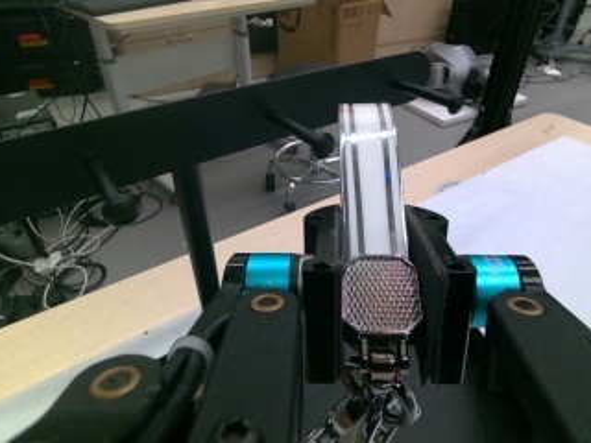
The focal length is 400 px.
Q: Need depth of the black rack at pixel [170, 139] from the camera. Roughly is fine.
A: ~15 centimetres
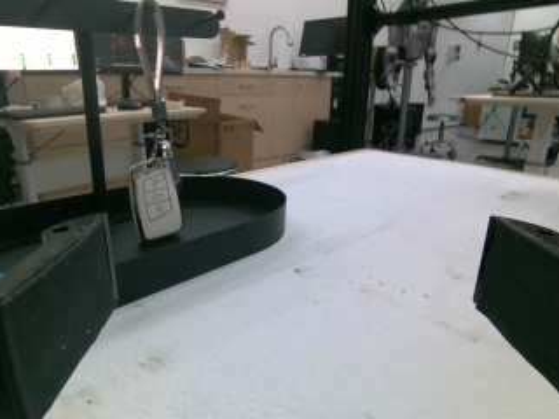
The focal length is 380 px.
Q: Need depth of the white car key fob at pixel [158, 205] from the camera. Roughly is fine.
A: ~31 centimetres
